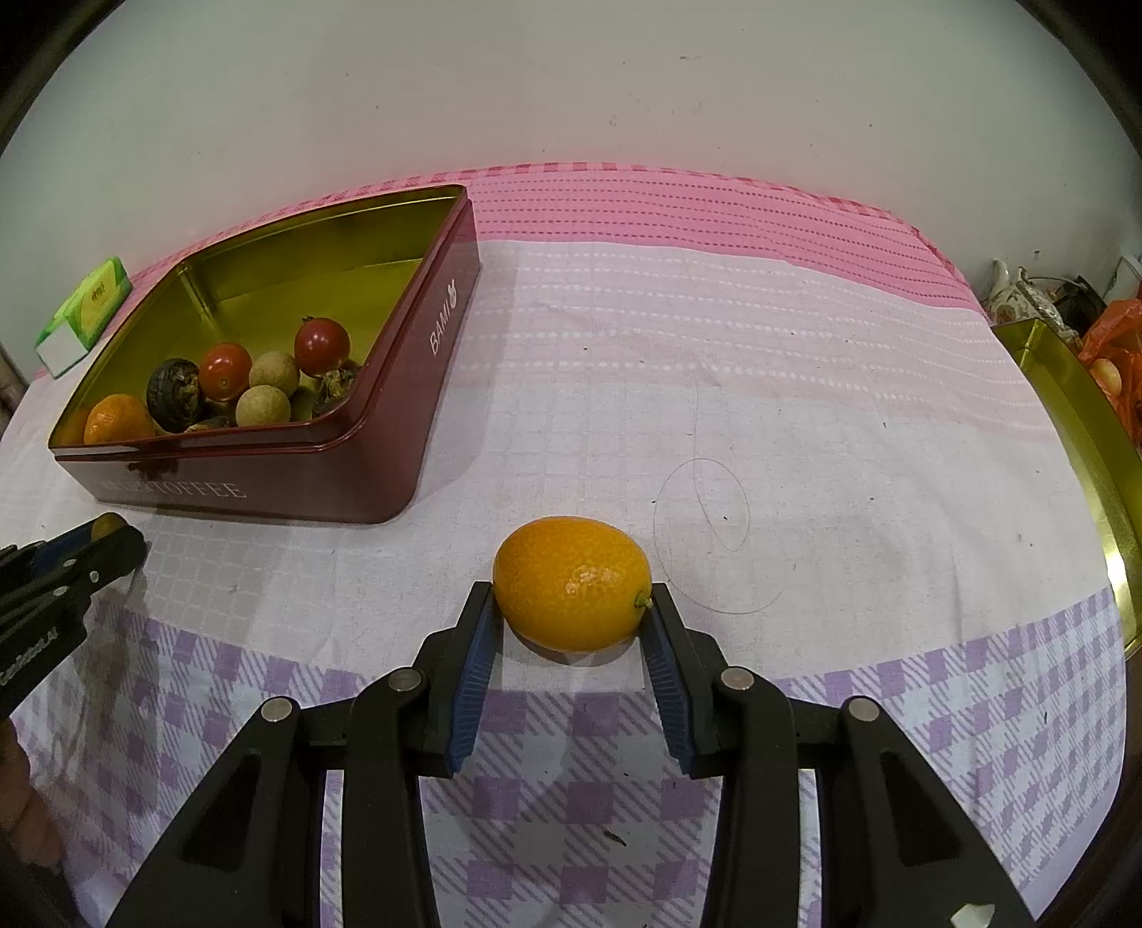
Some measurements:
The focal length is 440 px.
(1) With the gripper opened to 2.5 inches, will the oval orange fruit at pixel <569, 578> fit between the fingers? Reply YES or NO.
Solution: YES
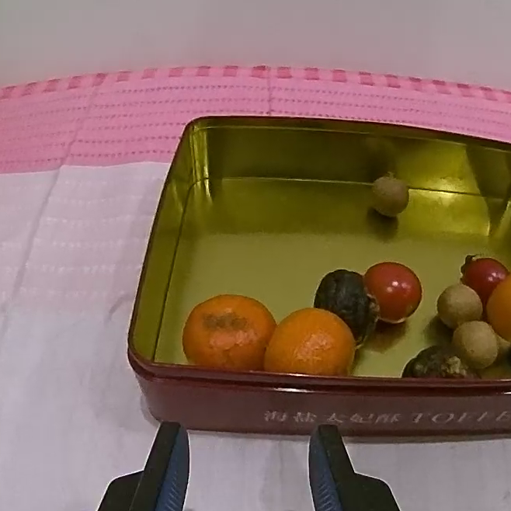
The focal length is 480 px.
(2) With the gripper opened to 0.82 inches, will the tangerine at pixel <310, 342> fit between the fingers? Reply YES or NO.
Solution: NO
